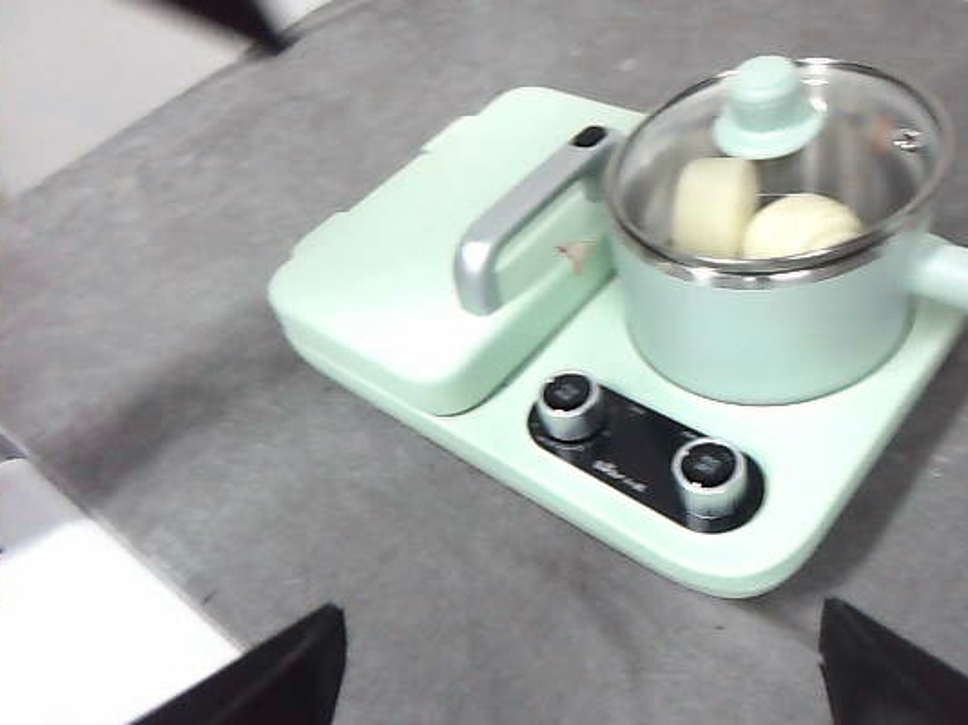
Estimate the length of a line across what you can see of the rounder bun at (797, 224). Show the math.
Physical size ≈ 5.2 cm
Endpoints: (746, 231), (856, 217)
Size in the image = sqrt((856 - 746)^2 + (231 - 217)^2) = 111 px
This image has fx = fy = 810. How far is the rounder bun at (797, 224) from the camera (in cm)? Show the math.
Depth = focal length * physical size / size in the image = 810 * 5.2 / 111 = 37.9 cm
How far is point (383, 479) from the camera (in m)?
0.498
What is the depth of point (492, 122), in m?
0.566
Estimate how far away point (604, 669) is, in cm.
39.9
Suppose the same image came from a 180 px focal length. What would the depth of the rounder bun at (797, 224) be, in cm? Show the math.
Depth = focal length * physical size / size in the image = 180 * 5.2 / 111 = 8.4 cm
